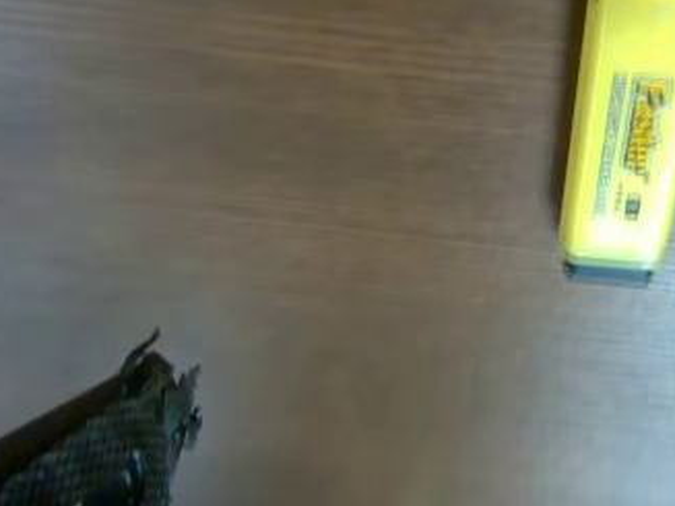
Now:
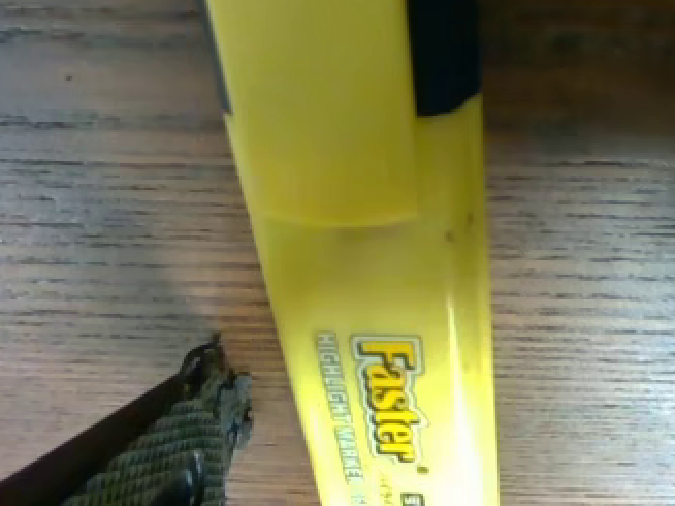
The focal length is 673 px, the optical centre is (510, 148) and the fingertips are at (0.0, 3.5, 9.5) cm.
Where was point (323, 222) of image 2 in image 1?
out of view
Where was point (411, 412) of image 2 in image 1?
[653, 137]
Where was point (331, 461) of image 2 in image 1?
[593, 171]
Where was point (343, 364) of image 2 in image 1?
[624, 98]
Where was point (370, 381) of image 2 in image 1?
[636, 112]
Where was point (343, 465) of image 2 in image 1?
[600, 175]
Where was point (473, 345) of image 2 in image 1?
out of view
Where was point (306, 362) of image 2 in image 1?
[603, 95]
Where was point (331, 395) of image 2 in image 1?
[609, 121]
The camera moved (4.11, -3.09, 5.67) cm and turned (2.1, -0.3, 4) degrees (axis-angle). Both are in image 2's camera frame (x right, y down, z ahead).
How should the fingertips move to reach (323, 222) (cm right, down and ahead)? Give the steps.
In image 1: out of view, so can't triangulate
Depth by eye: about 6.3 cm
Right of the camera = (x - centre x) * depth / focal length = (323 - 510) * 6.3 / 673 = -1.8 cm
Down from the camera = (y - centre y) * depth / focal length = (222 - 148) * 6.3 / 673 = 0.7 cm
From the fingertips = (right, down, depth) - fingertips = (-1.8, 0.7, 6.3) - (0.0, 3.5, 9.5) = (-1.8, -2.8, -3.2) cm
Would closing now pinch that exact spot? no
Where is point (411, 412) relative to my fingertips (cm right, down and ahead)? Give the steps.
In image 1: (653, 137)
Lens distortion: small
Without the rotation = (653, 137) rotated by (-2.1, 0.3, -4) degrees = (656, 152)
Shift in y = 152 - 412 = -260 px
Pixels from centre = 152 - 148 = 4 px
Depth = (focal length * move down - pixels from centre * move ahead) / shift = (673 * (-3.09) - 4 * 5.67) / (-260) = (-2079.57 - 22.68) / (-260) = -2102.25 / (-260) = 8.1 cm
Right of the camera = (x - centre x) * depth / focal length = (411 - 510) * 8.1 / 673 = -1.2 cm
Down from the camera = (y - centre y) * depth / focal length = (412 - 148) * 8.1 / 673 = 3.2 cm
From the fingertips = (right, down, depth) - fingertips = (-1.2, 3.2, 8.1) - (0.0, 3.5, 9.5) = (-1.2, -0.3, -1.4) cm
Would closing now pinch that exact spot? yes
